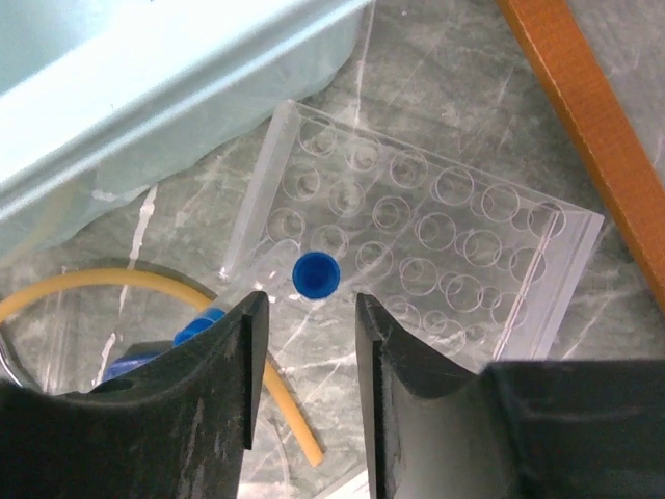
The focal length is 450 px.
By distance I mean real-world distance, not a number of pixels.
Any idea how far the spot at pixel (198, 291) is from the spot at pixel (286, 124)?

0.088 meters.

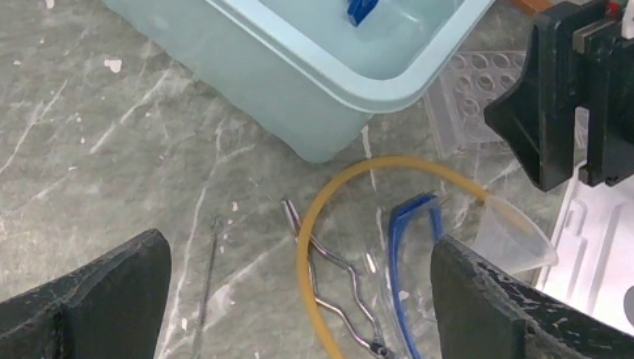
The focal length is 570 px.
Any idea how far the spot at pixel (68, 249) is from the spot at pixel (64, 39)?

0.154 meters.

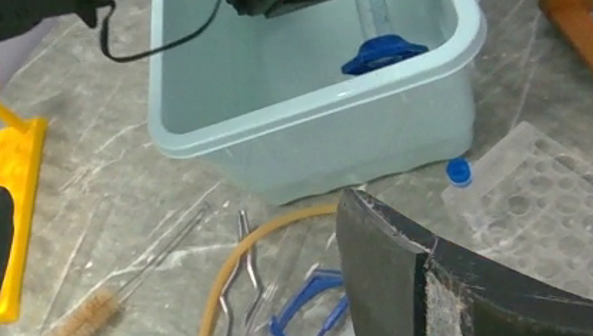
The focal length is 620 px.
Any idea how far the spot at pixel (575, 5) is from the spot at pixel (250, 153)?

0.265 meters.

